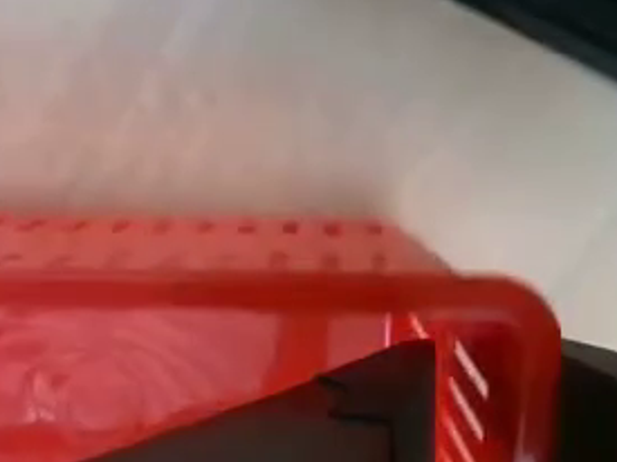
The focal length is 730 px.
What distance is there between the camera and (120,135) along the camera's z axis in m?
0.169

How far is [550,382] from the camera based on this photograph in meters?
0.087

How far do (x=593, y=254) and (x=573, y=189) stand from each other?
19 millimetres

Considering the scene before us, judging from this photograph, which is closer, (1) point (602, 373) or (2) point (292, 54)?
(1) point (602, 373)

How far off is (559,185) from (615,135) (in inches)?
0.70

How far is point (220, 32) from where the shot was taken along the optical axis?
0.161m

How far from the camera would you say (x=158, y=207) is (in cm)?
17.1

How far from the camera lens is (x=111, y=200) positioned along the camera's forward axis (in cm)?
17.0

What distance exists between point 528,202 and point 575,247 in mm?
18

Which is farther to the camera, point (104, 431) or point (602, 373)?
point (104, 431)

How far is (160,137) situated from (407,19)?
0.061 metres

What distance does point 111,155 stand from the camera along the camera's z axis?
0.170m

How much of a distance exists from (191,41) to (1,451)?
0.344 ft

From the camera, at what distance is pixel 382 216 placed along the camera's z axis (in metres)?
0.173

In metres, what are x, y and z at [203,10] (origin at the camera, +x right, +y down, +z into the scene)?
(-0.022, -0.047, 0.160)

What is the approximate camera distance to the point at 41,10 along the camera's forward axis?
0.159 metres

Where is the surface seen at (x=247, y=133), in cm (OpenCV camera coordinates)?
(-1.3, -2.2, 16.9)

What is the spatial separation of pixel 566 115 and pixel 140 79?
97mm

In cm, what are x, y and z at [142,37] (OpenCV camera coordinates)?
(-3.5, -4.1, 16.1)

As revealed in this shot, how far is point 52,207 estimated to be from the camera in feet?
0.557

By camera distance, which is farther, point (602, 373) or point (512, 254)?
point (512, 254)
